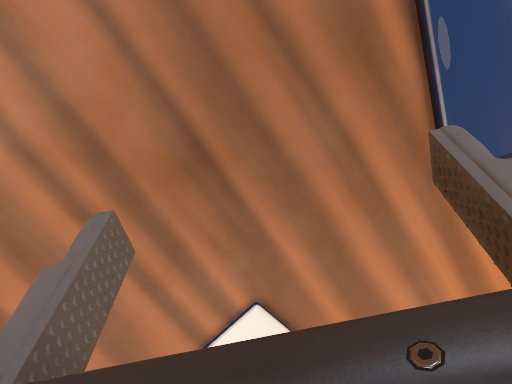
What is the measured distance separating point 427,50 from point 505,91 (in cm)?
4.7

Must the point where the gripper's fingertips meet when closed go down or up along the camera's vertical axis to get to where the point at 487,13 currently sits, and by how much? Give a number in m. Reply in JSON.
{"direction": "up", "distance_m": 0.082}

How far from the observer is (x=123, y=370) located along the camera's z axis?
2.68 inches

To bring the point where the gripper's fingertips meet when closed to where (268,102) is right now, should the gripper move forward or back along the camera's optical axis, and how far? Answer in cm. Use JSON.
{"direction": "forward", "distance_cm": 4.9}

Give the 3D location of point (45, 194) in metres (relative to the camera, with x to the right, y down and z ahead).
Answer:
(-0.098, 0.001, 0.200)

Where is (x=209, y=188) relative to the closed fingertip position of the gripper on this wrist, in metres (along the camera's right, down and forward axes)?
(-0.028, -0.003, 0.059)

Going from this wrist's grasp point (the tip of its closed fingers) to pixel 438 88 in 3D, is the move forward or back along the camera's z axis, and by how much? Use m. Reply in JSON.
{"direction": "forward", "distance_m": 0.051}

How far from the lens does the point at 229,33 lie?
7.42 inches

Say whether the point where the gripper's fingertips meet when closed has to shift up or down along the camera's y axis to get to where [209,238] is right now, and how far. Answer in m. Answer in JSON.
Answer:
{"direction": "down", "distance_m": 0.023}

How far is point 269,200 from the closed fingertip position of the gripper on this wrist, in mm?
67

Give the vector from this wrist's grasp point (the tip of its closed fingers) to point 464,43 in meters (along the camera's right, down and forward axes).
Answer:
(0.091, -0.070, 0.045)

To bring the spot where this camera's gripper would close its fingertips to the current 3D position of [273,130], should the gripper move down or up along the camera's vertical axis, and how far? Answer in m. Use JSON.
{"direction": "up", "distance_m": 0.031}

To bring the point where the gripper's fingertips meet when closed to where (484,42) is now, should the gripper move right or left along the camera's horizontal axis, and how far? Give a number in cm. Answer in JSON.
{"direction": "right", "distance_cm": 10.1}

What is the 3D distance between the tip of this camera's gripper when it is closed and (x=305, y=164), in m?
0.07

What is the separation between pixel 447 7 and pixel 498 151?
78 millimetres

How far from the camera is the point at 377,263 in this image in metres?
0.24

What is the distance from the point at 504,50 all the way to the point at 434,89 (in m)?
0.04

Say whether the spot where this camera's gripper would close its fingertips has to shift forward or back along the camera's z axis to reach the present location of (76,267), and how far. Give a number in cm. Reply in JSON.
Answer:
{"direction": "back", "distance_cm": 2.6}

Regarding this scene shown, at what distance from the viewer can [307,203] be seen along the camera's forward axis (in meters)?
0.22

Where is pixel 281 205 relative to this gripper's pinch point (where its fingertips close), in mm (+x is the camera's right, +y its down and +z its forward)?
(8, 6, 69)
